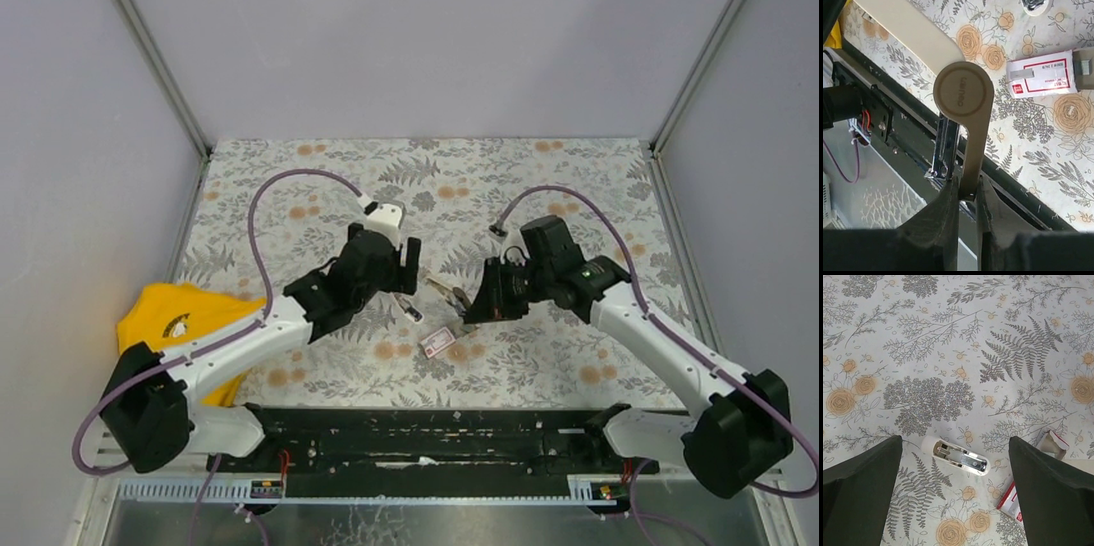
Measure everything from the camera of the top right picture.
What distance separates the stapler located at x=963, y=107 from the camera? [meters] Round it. Seen from the camera, the stapler located at x=963, y=107 lies at a depth of 0.12 m.
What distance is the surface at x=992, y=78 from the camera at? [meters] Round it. The surface at x=992, y=78 has a depth from the camera of 0.31 m.
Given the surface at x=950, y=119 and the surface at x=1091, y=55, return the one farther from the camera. When the surface at x=950, y=119 and the surface at x=1091, y=55 are compared by camera distance, the farther is the surface at x=1091, y=55.
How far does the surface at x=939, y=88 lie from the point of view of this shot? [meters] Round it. The surface at x=939, y=88 is at a depth of 0.12 m.
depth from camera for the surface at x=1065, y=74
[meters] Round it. By my estimate, the surface at x=1065, y=74 is 0.24 m from the camera.
